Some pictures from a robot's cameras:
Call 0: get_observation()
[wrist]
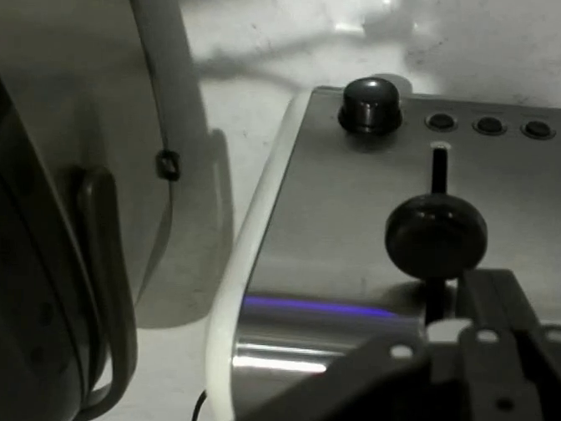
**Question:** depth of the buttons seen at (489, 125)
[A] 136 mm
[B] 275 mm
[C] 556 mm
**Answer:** [B] 275 mm

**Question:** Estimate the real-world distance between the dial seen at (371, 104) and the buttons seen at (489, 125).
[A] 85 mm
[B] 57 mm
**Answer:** [B] 57 mm

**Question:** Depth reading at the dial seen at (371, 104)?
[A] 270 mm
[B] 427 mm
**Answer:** [A] 270 mm

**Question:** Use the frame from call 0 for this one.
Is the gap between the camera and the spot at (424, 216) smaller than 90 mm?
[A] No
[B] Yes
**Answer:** [A] No

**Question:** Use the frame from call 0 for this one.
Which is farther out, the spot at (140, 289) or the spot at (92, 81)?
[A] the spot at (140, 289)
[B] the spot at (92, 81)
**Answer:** [A] the spot at (140, 289)

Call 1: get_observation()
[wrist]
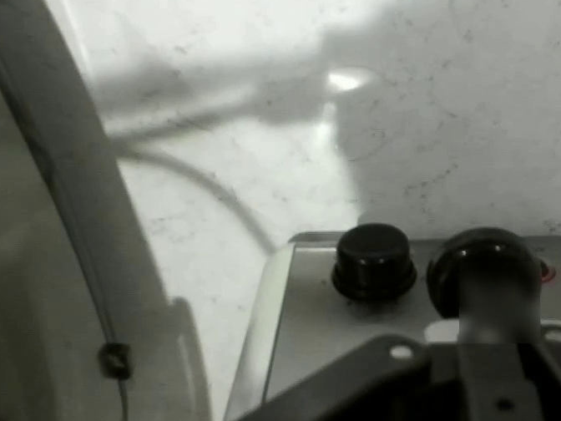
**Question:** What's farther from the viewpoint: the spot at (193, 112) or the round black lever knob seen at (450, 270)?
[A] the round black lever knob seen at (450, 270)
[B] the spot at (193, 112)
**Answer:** [B] the spot at (193, 112)

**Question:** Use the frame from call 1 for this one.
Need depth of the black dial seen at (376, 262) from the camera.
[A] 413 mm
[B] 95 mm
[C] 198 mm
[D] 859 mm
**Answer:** [C] 198 mm

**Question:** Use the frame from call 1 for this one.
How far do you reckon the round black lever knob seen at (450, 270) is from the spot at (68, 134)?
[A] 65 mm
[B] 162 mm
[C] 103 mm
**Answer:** [B] 162 mm

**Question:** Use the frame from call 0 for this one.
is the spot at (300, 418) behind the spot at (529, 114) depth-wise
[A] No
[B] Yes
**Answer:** [A] No

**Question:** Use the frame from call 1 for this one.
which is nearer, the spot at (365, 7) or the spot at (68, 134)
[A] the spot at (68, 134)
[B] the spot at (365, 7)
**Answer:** [B] the spot at (365, 7)

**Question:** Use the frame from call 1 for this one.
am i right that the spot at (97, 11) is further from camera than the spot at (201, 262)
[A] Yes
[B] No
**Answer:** [B] No

